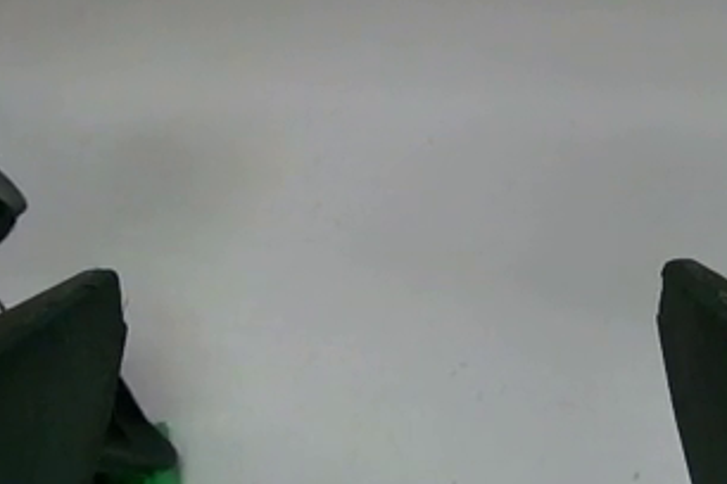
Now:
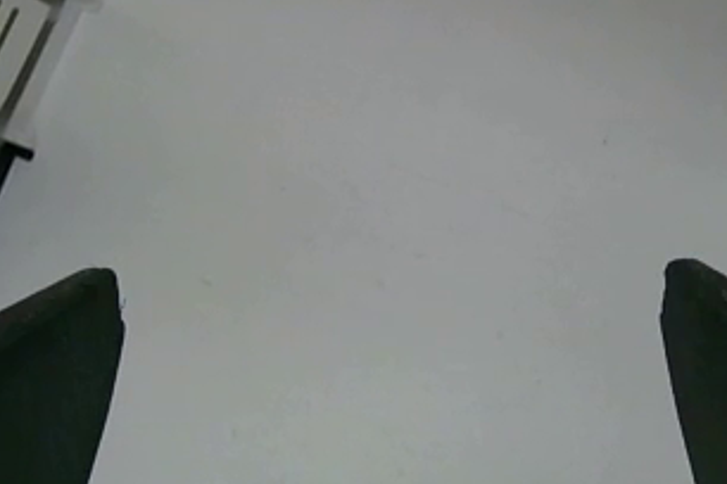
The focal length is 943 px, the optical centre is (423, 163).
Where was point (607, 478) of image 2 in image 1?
[341, 318]
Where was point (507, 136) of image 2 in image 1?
[274, 121]
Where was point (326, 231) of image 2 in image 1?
[148, 208]
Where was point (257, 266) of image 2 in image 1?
[96, 243]
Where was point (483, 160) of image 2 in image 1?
[258, 139]
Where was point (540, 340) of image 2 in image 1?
[296, 243]
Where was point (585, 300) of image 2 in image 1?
[326, 211]
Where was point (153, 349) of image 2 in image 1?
hidden
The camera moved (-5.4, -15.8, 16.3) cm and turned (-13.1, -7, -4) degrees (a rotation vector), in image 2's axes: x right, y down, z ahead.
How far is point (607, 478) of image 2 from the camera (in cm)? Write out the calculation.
In image 1: (341, 318)
Lens distortion: small
Corrected for the turn = (341, 318) rotated by (13.1, 7, 4) degrees = (454, 99)
Disparity in y = 99 − 478 = -379 px
Pixels from centre = 99 − 163 = -64 px
Depth = (focal length × move down − pixels from centre × move ahead) / disparity = (943 × (-15.8) − (-64) × 16.3) / (-379) = (-14899.4 − (-1043.2)) / (-379) = -13856.2 / (-379) = 36.6 cm
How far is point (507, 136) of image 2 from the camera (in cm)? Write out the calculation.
In image 1: (274, 121)
Lens distortion: small
Corrected for the turn = (274, 121) rotated by (13.1, 7, 4) degrees = (398, -106)
Disparity in y = -106 − 136 = -242 px
Pixels from centre = -106 − 163 = -269 px
Depth = (focal length × move down − pixels from centre × move ahead) / disparity = (943 × (-15.8) − (-269) × 16.3) / (-242) = (-14899.4 − (-4384.7)) / (-242) = -10514.7 / (-242) = 43.4 cm
